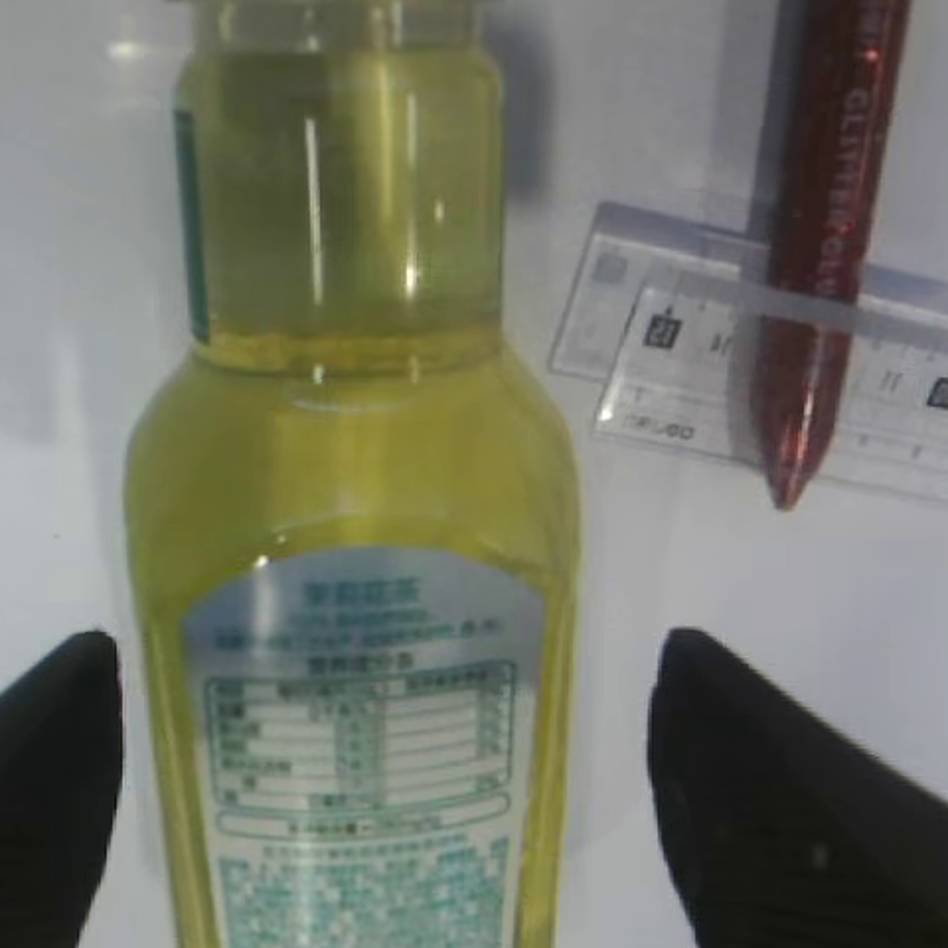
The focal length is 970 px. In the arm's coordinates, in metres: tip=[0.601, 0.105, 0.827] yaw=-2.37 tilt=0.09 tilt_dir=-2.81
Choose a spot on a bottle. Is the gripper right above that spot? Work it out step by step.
Bottle: pixel (350, 492)
Spot straight below the gripper: (388, 698)
Error right in the picture ≈ -0.005 m
Error up in the picture ≈ 0.028 m
Picture right, in the arm's axes = (cos(yaw), sin(yaw)) = (cos(-2.37), sin(-2.37)) = (-0.717, -0.697)
Picture up, in the arm's axes = (-sin(yaw), cos(yaw)) = (0.697, -0.717)
Move = error right × picture right + error up × picture up = -0.005 × (-0.717, -0.697) + 0.028 × (0.697, -0.717) = (0.023, -0.017) m
Target = tip + move = (0.601, 0.105) + (0.023, -0.017) = (0.624, 0.088) m
Distance to move = √(0.023² + (-0.017)²) = 0.029 m
Lined up (within 0.02 m)? 0.029 ≥ 0.02, so no
